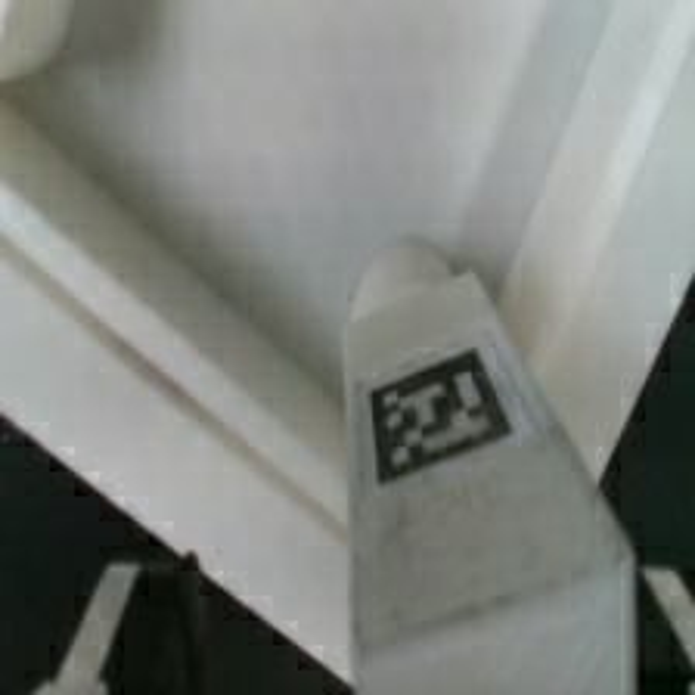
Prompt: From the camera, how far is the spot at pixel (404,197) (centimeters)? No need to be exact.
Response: about 13 centimeters

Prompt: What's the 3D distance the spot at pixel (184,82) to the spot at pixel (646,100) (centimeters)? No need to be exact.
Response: about 11 centimeters

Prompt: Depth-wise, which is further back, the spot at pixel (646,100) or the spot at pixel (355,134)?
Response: the spot at pixel (355,134)

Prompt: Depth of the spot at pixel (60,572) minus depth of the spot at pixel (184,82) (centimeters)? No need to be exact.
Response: about 3 centimeters

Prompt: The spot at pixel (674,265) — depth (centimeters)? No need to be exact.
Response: about 11 centimeters

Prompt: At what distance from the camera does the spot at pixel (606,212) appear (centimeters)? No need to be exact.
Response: about 11 centimeters

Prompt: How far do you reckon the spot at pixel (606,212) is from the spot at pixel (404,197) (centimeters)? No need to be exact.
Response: about 5 centimeters

